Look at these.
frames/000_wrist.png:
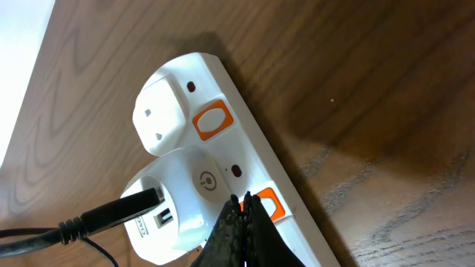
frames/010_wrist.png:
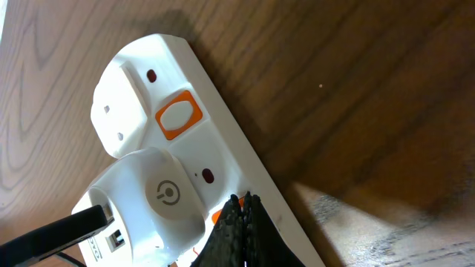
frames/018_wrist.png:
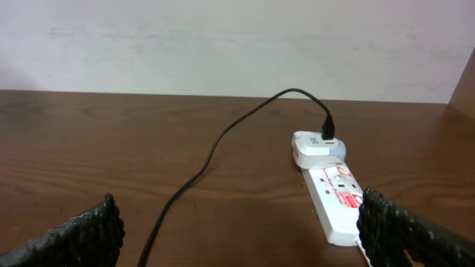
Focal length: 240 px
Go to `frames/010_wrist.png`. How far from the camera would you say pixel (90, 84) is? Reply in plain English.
Approximately 7.7 inches.
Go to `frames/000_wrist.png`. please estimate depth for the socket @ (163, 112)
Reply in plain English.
Close to 5.9 inches.
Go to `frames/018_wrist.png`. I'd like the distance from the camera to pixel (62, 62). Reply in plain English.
Close to 22.7 inches.
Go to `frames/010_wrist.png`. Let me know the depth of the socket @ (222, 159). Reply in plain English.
Approximately 4.2 inches.
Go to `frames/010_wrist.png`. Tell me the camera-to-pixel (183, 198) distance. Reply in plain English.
3.6 inches or so.
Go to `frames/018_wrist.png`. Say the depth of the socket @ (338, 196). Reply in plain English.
It's roughly 11.6 inches from the lens.
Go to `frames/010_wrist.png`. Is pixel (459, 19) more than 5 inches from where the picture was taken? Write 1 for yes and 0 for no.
0
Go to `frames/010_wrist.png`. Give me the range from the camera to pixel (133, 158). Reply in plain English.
Looks like 3.6 inches.
